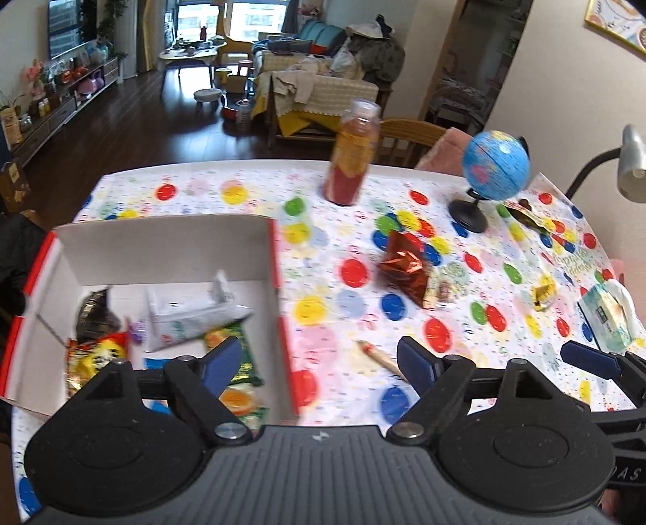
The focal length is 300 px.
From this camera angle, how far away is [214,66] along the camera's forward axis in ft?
9.024

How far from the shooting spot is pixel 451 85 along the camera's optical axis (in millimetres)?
2856

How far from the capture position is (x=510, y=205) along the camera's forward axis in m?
0.642

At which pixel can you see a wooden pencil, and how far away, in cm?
(382,357), 34.2 cm

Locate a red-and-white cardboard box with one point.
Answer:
(169, 246)

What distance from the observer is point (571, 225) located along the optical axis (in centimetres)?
60.1

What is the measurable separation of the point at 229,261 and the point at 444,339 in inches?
11.72

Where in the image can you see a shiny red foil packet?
(405, 268)

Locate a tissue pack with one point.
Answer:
[606, 318]

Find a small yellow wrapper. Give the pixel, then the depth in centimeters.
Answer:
(542, 292), 44.6 centimeters

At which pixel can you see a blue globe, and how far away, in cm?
[494,165], 44.1 cm

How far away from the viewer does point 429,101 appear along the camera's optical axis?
1.947m

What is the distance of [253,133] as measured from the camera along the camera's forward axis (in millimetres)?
2177

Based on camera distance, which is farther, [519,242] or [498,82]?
[498,82]

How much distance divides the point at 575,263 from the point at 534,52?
870 mm

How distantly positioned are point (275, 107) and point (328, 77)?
15.63 inches

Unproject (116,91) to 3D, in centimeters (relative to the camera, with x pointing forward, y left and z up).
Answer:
(269.0, 259.2, 226.4)

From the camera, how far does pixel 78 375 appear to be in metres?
0.207

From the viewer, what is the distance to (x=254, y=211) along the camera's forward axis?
475 millimetres

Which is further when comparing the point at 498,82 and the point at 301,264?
the point at 498,82

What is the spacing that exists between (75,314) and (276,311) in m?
0.282

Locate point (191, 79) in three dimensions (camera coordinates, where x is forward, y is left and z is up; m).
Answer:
(2.981, 1.597, 2.362)

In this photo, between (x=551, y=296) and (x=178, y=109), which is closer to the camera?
(x=551, y=296)
